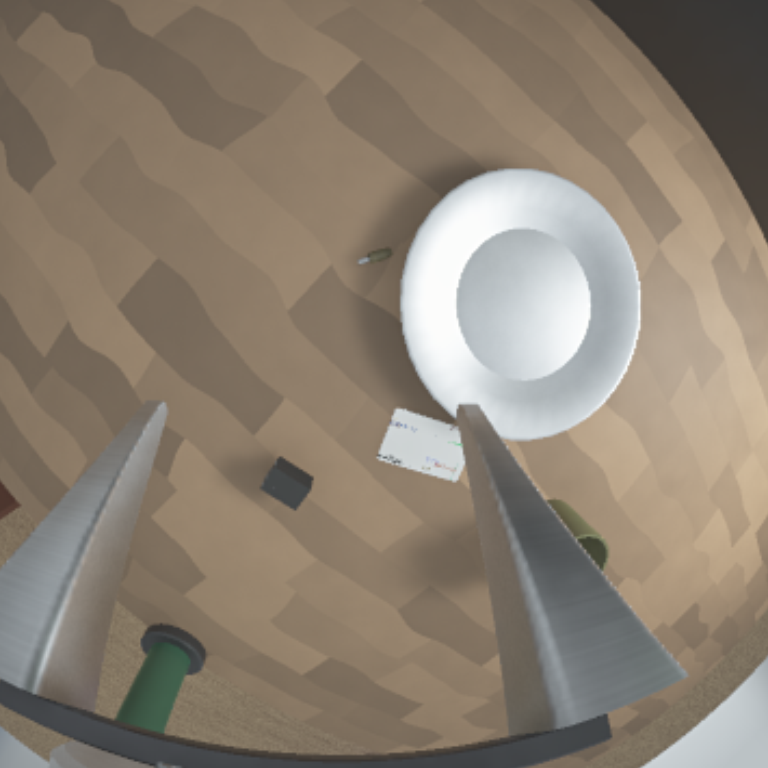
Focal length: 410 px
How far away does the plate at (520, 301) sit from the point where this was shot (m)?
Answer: 0.361 meters
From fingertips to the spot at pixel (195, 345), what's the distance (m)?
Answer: 0.286 meters
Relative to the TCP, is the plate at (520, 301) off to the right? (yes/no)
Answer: yes
